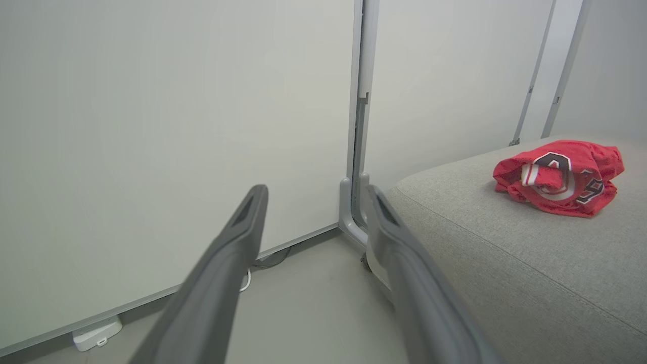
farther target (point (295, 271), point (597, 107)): point (597, 107)
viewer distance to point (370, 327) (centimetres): 59.2
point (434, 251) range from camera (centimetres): 42.6
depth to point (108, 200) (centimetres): 47.1
